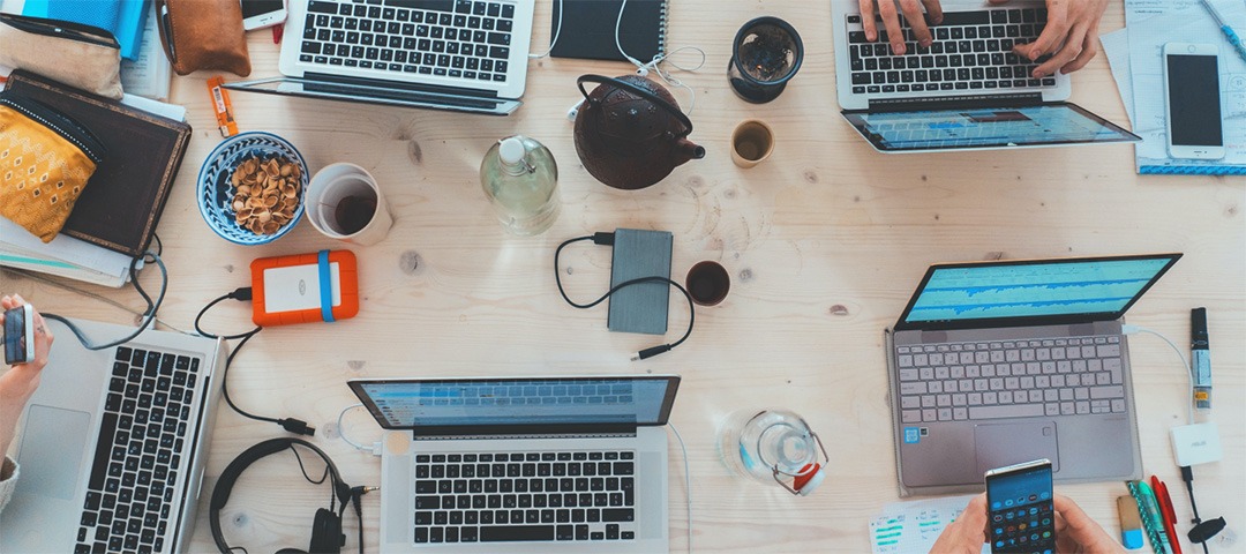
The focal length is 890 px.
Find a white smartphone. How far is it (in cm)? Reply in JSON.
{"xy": [1193, 102], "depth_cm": 111.5}
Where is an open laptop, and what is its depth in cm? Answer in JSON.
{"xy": [1016, 371], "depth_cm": 105.4}
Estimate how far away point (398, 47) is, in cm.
105.0
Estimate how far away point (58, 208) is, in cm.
100.6
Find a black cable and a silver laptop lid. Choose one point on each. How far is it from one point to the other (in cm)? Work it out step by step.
Black cable: at (230, 362), depth ≈ 106.5 cm
Silver laptop lid: at (517, 403), depth ≈ 95.5 cm
Offset across the image ≈ 35.9 cm
Depth offset = 106.5 - 95.5 = 11.0 cm
Distance = sqrt(offset across the image^2 + depth offset^2) = sqrt(35.9^2 + 11.0^2) = 37.5 cm
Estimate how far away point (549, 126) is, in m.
1.101
